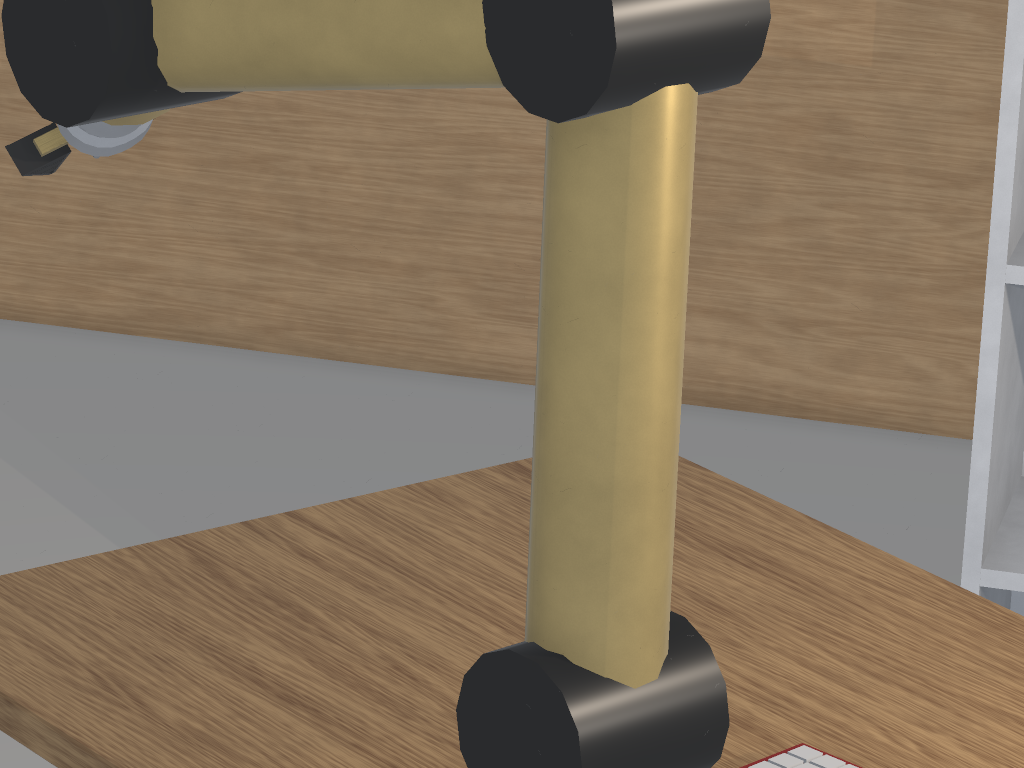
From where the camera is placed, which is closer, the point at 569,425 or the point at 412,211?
the point at 569,425

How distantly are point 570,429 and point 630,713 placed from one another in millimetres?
174

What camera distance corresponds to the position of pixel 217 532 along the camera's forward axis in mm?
3199

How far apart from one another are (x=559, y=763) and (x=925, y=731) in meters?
0.44

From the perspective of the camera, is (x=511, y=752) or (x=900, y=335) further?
(x=900, y=335)

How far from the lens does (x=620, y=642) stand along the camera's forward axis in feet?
8.37

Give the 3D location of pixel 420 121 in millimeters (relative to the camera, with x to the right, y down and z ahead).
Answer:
(-116, -333, 5605)

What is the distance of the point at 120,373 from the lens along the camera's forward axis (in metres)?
5.65

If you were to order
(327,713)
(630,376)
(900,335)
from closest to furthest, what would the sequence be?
(630,376) < (327,713) < (900,335)

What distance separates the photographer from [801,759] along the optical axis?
2.81 m

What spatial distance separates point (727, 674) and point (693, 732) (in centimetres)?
40.1

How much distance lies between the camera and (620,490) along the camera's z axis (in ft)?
8.27

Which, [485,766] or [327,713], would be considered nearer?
[485,766]

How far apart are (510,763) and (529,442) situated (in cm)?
289.6

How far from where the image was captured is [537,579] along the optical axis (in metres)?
2.56

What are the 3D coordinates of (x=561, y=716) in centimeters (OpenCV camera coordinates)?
(2.8, 19.1, 253.7)

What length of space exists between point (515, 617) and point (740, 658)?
0.539ft

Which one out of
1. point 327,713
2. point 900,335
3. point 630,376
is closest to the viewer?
point 630,376

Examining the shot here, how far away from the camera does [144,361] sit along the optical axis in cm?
570.1

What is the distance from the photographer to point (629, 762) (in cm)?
255.9

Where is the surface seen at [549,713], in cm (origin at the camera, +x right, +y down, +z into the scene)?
(2.2, 19.0, 254.5)

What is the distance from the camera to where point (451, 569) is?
10.334 feet

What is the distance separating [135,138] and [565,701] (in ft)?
1.65
